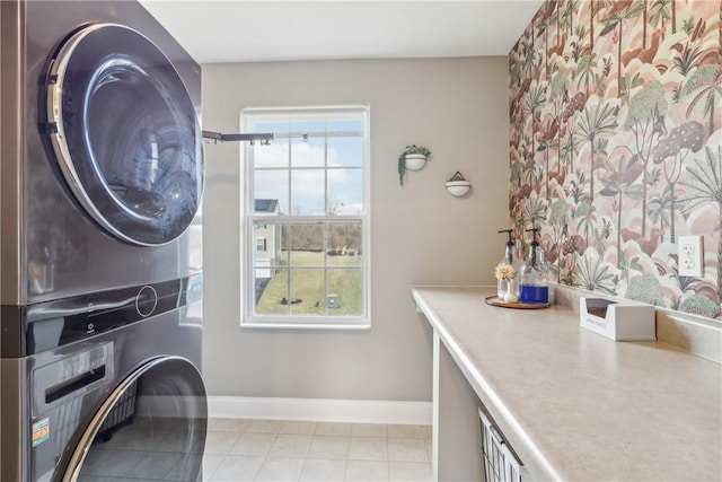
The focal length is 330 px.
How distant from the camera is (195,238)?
113cm

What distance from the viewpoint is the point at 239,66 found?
7.43 feet

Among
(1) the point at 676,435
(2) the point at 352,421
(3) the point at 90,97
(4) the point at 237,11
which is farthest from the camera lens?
(2) the point at 352,421

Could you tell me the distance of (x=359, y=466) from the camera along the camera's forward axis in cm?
175

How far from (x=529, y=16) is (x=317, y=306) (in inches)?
85.0

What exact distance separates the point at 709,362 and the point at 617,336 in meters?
0.20

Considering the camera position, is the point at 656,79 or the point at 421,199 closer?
the point at 656,79

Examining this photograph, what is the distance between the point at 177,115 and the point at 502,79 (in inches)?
79.8

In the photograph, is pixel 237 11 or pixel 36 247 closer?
pixel 36 247

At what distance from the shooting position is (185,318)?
104cm

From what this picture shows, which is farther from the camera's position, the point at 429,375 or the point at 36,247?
the point at 429,375

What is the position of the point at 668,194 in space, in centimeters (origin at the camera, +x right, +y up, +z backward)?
(95, 14, -101)

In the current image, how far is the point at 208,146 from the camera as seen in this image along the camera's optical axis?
2252mm

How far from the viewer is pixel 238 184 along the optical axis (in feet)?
7.45

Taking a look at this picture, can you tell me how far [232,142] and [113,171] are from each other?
159cm

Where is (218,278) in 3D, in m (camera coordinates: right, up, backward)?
(-0.99, -0.26, -2.28)

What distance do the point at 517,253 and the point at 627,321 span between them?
106 cm

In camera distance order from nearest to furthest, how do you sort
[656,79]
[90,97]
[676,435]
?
1. [676,435]
2. [90,97]
3. [656,79]

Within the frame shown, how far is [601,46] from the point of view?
1.29 meters

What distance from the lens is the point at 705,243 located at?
0.90 meters

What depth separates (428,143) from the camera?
221cm

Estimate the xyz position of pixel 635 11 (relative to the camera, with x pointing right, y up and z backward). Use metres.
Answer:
(0.94, 0.78, -1.12)

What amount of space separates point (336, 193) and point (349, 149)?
12.6 inches
